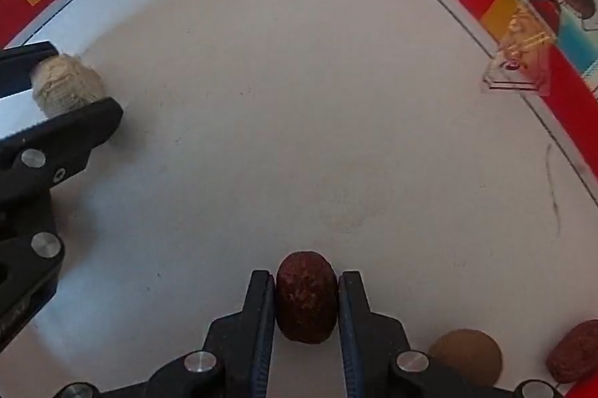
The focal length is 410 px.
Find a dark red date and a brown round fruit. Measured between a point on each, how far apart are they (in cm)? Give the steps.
Dark red date: pixel (307, 304), depth ≈ 10.9 cm
Brown round fruit: pixel (468, 356), depth ≈ 10.9 cm
Offset in the image plane ≈ 5.2 cm
Depth offset = 10.9 - 10.9 = 0.0 cm
Total distance = √(offset in the image plane² + depth offset²) = √(5.2² + 0.0²) = 5.2 cm
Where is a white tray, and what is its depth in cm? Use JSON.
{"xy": [310, 72], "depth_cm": 14.2}
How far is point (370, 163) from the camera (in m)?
0.14
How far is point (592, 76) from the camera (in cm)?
14.8
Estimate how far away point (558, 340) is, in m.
0.13
